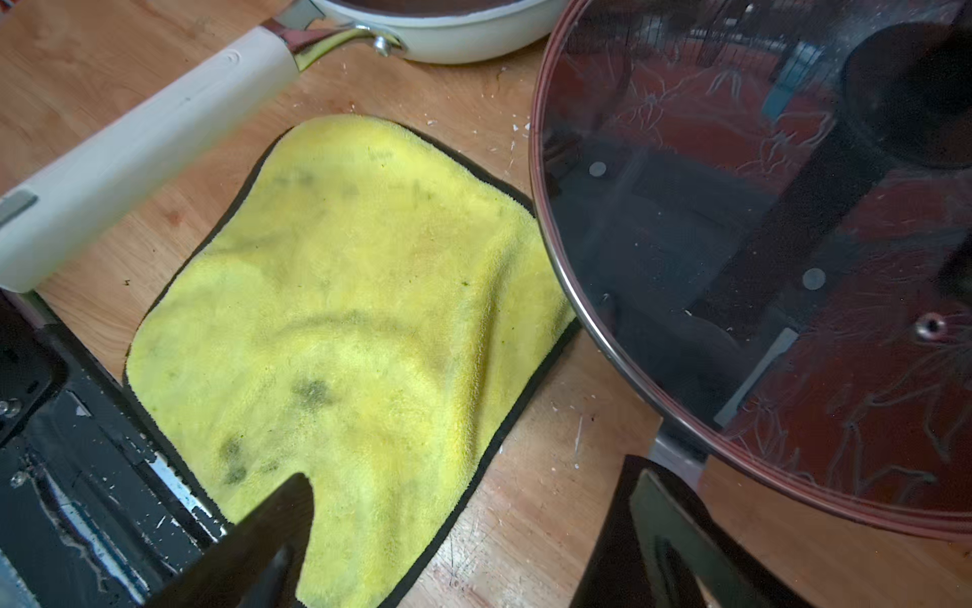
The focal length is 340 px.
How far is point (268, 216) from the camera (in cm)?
28.2
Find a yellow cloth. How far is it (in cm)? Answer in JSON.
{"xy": [339, 351], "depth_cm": 25.0}
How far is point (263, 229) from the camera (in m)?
0.279
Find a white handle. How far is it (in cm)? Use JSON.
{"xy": [79, 195], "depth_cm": 15.8}
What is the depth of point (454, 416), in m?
0.230
